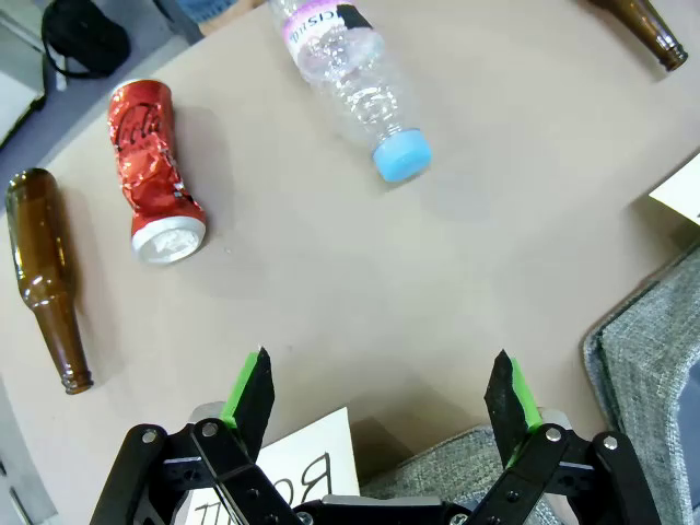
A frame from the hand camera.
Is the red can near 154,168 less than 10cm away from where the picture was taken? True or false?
false

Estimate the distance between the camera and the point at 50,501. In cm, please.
26.8

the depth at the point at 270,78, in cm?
27.4

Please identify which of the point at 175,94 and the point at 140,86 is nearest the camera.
point at 140,86

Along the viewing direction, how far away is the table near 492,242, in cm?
24.3

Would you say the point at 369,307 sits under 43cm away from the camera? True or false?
true

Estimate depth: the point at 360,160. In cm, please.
25.9

